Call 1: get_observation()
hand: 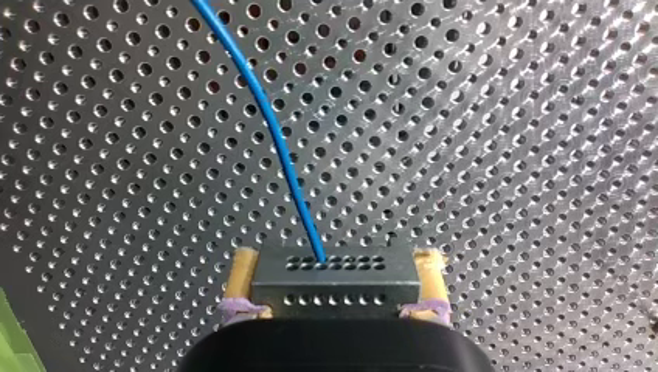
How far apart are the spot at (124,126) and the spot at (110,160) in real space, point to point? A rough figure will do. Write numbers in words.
Twenty-nine millimetres

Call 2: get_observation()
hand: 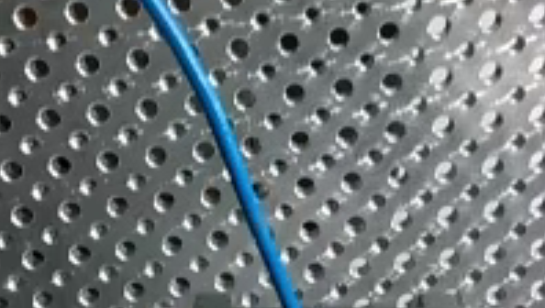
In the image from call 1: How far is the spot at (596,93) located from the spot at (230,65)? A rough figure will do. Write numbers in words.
Two hundred forty-six millimetres

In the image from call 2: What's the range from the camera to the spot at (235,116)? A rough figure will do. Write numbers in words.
Three hundred forty-two millimetres

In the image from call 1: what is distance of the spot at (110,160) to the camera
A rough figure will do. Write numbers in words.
Three hundred thirty-six millimetres

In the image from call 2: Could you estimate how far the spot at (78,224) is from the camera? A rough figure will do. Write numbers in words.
Three hundred fifty-six millimetres

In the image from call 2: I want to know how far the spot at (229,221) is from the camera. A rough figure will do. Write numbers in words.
Three hundred fifty-five millimetres

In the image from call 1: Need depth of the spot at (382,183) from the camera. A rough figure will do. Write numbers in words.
Three hundred forty-four millimetres

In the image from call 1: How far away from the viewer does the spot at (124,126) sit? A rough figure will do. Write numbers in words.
Three hundred twenty-five millimetres

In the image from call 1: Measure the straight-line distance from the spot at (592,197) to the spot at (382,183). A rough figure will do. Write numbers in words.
One hundred fifty-seven millimetres

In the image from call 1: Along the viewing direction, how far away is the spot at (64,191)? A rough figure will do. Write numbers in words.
Three hundred forty-eight millimetres

